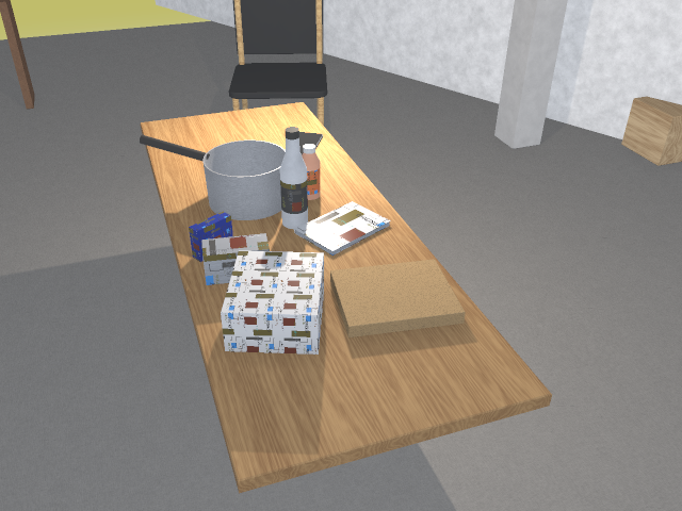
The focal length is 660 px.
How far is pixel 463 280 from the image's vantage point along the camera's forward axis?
254.1cm

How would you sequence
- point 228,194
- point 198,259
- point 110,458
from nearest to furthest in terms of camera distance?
point 198,259 → point 228,194 → point 110,458

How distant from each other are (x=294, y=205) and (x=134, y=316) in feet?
3.66

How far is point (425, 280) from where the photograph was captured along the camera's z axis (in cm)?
130.6

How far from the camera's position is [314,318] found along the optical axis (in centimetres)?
112.0

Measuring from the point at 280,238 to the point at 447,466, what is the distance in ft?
2.70

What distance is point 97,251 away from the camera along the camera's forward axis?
2681 millimetres

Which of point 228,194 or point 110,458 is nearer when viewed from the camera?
point 228,194

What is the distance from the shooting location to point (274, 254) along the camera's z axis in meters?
1.27

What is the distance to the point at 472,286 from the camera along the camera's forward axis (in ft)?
8.23

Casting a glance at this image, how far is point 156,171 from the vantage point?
1.75 meters

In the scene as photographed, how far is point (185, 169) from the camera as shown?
1758mm

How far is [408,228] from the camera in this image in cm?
152.1

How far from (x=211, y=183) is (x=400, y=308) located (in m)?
0.57

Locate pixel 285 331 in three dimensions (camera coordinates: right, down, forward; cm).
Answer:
(-9.6, 13.1, 113.9)

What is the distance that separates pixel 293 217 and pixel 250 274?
313 mm

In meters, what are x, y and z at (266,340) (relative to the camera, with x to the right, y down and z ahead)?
(-0.129, 0.147, 1.151)

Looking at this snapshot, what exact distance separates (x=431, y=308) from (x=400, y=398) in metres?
0.22

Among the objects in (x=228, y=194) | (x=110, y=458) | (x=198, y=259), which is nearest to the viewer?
(x=198, y=259)

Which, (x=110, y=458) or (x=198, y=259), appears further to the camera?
(x=110, y=458)

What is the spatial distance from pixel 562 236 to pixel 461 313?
1741mm

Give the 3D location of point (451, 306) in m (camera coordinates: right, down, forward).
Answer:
(0.205, 0.094, 1.240)

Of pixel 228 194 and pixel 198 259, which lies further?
pixel 228 194
